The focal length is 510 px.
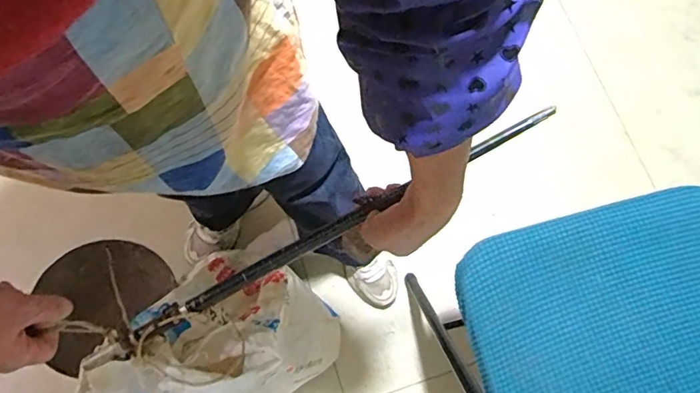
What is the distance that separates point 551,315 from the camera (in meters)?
0.669

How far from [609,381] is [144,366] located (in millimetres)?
573

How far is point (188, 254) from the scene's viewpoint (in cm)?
105.8

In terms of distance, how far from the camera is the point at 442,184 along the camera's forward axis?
379mm

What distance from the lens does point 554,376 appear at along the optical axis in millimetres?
652

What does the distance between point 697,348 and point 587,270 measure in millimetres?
170

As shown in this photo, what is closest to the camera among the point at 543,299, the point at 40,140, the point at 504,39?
the point at 504,39

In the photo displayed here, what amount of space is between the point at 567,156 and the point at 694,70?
1.257 feet

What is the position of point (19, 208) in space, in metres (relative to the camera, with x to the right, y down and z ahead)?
(-0.681, 0.025, 1.054)

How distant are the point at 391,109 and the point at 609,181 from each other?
3.310ft

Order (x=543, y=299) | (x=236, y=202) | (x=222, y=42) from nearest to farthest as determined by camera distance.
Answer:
(x=222, y=42)
(x=543, y=299)
(x=236, y=202)

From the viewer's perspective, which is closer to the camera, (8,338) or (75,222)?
(8,338)

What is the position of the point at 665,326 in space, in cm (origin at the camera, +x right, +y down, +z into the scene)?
(41.4, 17.0, 67.2)

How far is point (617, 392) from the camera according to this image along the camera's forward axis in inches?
25.59

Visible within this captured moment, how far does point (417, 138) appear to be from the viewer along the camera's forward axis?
1.003ft

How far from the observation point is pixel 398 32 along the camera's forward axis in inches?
10.12

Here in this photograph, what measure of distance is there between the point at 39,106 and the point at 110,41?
0.190 ft

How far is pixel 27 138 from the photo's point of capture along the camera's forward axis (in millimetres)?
323

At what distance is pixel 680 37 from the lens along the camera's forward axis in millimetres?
1236

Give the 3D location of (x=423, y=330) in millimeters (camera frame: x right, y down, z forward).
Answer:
(153, 281, 1075)

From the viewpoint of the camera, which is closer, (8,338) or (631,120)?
(8,338)

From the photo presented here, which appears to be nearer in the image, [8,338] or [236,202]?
[8,338]

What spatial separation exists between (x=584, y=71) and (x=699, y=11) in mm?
352
